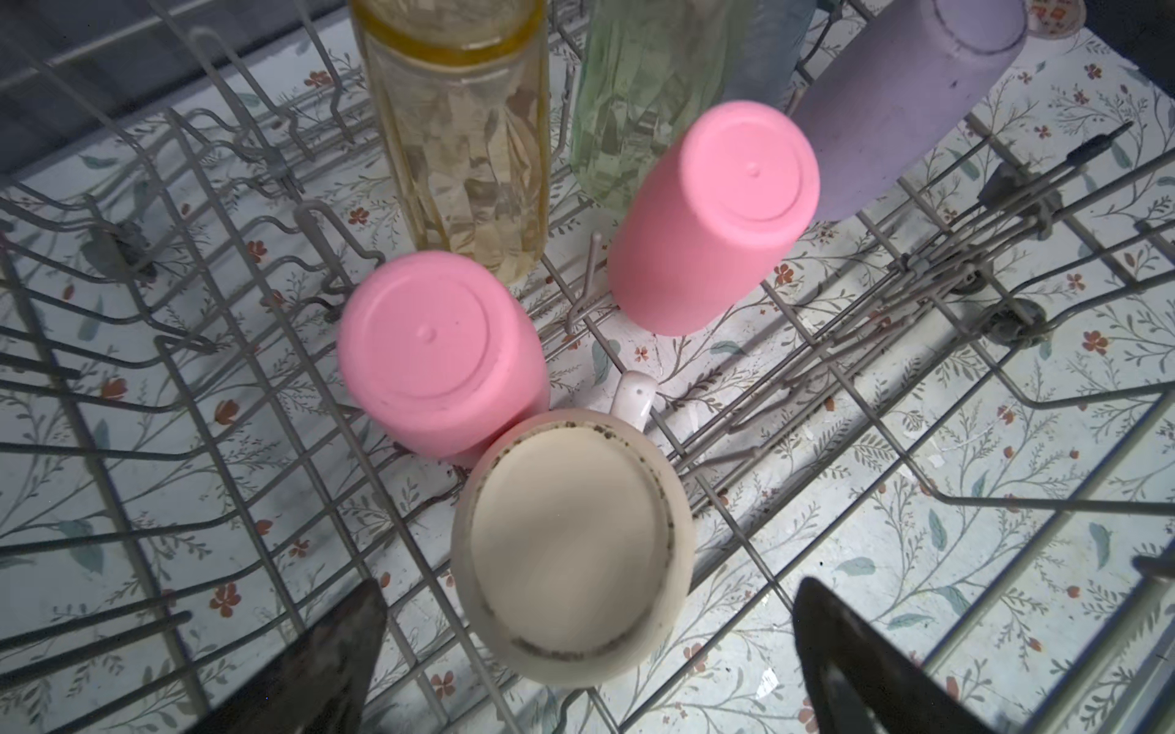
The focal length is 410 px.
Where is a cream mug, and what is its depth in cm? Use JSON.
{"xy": [573, 526], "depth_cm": 13.3}
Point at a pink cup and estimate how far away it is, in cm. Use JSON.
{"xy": [724, 207], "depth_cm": 15.6}
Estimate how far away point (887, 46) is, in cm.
19.2
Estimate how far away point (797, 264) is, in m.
0.314
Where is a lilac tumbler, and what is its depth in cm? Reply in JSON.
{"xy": [928, 57], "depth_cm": 18.2}
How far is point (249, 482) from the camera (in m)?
0.258
